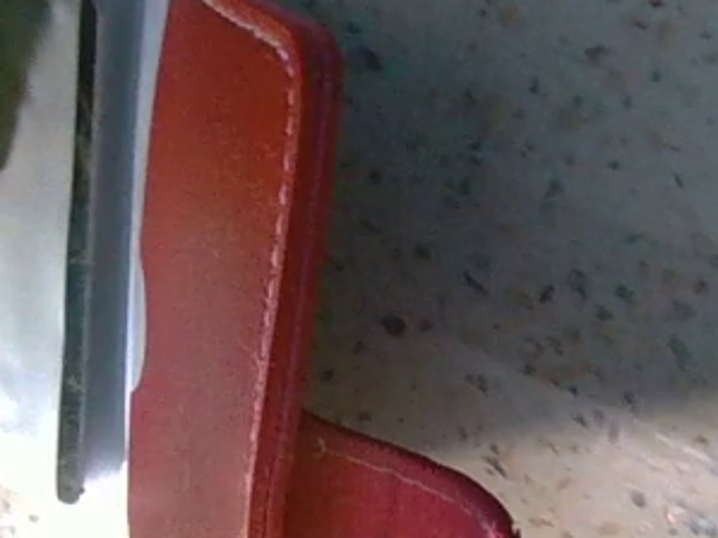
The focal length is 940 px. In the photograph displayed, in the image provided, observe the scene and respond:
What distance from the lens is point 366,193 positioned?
0.435ft

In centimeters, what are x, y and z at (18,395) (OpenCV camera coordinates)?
(-5.7, 2.1, 16.7)

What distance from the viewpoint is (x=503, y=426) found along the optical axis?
127 millimetres

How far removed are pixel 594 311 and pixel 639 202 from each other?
0.050 feet

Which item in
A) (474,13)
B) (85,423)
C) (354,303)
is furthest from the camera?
(85,423)

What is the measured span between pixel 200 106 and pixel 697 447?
78 millimetres

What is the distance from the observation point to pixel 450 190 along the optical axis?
12.4 cm

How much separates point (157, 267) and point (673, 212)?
7.6 cm

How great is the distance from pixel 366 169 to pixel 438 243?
15mm

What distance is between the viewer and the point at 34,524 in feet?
0.670

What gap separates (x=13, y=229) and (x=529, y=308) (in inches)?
3.37

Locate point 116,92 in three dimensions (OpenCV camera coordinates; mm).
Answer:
(-34, -25, 140)

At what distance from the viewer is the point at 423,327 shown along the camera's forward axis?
13.2 centimetres

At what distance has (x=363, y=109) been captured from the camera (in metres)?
0.130

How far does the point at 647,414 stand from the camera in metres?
0.113

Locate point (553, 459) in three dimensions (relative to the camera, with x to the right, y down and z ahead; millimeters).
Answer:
(26, 26, 123)

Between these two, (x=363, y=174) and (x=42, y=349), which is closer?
(x=363, y=174)

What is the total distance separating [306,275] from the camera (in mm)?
123

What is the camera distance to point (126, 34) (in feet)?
0.452

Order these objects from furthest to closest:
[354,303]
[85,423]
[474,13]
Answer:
1. [85,423]
2. [354,303]
3. [474,13]

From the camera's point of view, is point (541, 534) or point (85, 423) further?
point (85, 423)

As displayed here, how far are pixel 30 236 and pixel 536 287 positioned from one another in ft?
0.271

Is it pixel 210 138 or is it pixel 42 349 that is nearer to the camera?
pixel 210 138
